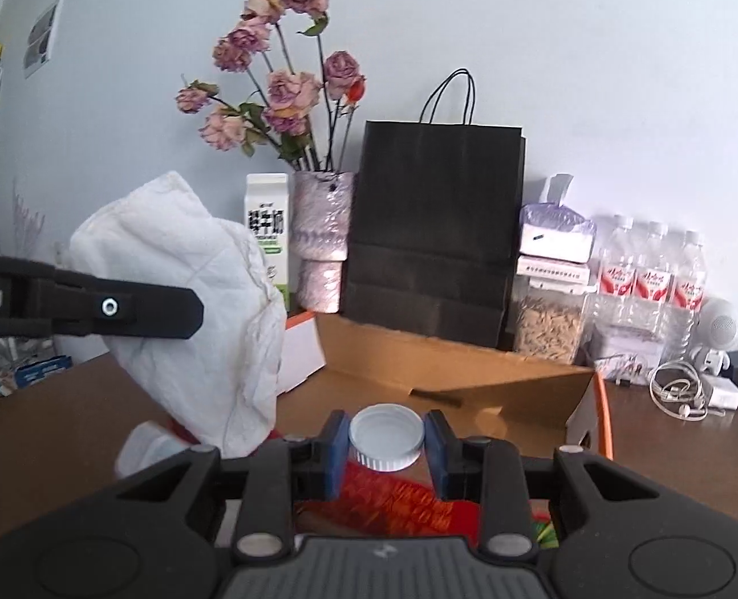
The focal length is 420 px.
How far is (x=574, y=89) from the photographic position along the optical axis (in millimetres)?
556

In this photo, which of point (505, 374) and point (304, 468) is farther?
point (505, 374)

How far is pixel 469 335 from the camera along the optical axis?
609 mm

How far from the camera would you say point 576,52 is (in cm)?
53.7

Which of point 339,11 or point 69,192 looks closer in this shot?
point 339,11

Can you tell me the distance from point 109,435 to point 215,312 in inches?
11.31

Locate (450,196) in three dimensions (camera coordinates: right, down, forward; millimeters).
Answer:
(116, -149, 589)

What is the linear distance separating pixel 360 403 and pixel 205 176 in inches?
28.41

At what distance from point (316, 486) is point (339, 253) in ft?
1.981

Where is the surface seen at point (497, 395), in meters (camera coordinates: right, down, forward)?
(0.132, 0.099, 0.414)

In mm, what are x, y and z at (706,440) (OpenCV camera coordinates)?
(384, 157, 349)

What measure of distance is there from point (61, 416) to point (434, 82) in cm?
71.6

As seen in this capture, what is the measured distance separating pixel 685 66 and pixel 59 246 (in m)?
1.892

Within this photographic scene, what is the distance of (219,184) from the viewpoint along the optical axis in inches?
35.10

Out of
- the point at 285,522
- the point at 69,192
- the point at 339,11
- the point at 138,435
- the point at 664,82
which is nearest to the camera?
the point at 285,522

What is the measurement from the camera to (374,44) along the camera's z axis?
0.670m

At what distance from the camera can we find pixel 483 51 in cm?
59.9

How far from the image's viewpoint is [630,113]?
52.6 centimetres

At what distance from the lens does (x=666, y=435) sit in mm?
370

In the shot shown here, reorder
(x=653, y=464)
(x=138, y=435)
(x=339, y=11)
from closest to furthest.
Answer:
1. (x=138, y=435)
2. (x=653, y=464)
3. (x=339, y=11)

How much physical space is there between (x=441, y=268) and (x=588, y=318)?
0.234 meters

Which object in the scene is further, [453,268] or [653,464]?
[453,268]

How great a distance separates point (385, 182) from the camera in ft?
2.066
